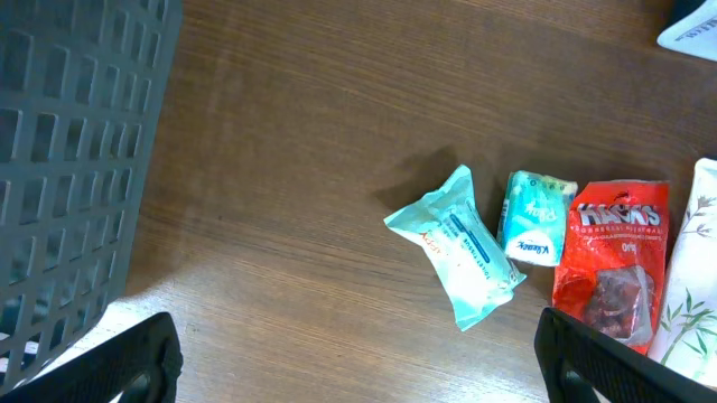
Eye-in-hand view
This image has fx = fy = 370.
Own-frame vertical gripper shift toward the scanner at 692,27 - up
lateral gap from the fingertips to the scanner at 692,27 - 0.261 m to the right
